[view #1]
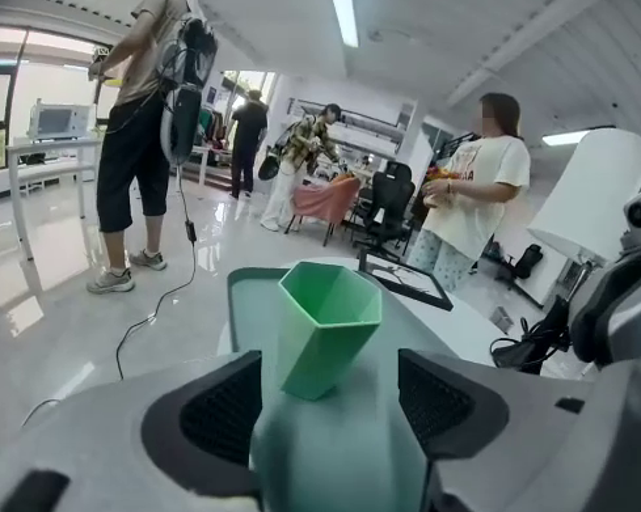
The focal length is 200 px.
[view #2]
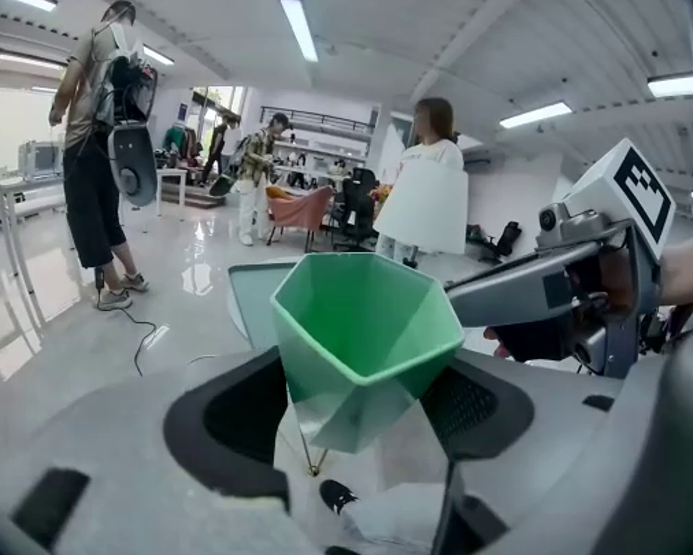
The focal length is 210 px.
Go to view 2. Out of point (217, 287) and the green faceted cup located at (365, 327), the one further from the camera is point (217, 287).
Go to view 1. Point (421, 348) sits 21.9 cm from the camera.
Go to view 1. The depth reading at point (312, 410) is 12.9 cm.
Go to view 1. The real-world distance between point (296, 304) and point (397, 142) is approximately 391.0 cm.
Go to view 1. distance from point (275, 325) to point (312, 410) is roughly 9.6 cm
